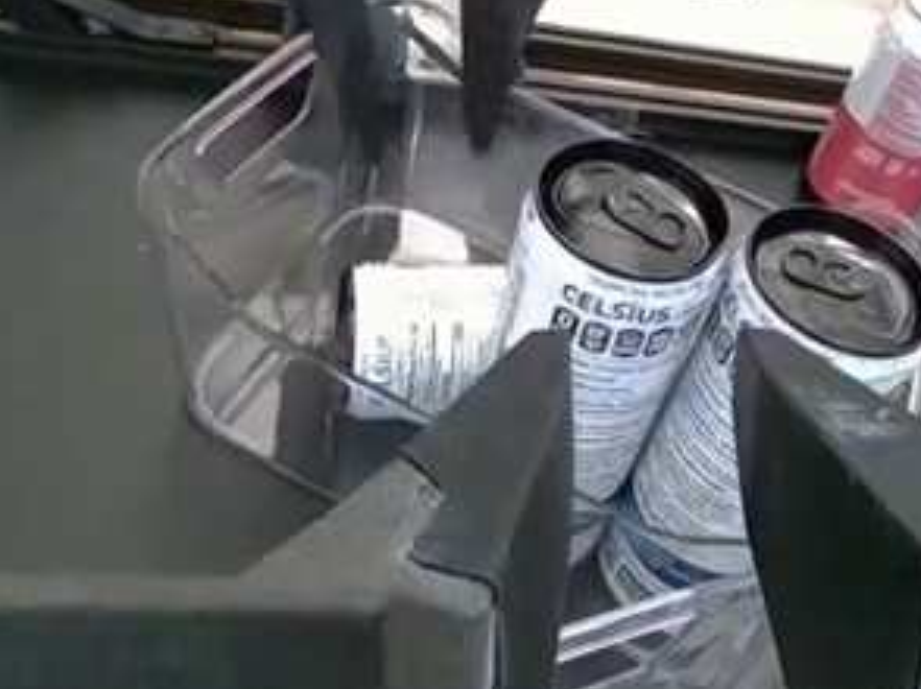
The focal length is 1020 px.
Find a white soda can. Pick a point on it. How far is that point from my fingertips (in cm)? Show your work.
Where the fingertips would meet: pixel (651, 377), depth ≈ 10.9 cm
White soda can: pixel (618, 242), depth ≈ 23.6 cm
Forward = object depth − fingertip depth = 23.6 − 10.9 = 12.7 cm
Right of the fingertips ≈ 0.5 cm
Down from the fingertips ≈ -0.9 cm
Straight-line distance = √(forward² + right² + down²) = √(12.7² + 0.5² + (-0.9)²) = 12.7 cm
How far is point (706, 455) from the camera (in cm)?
26.5
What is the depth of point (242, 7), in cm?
54.1
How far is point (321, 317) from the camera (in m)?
0.422
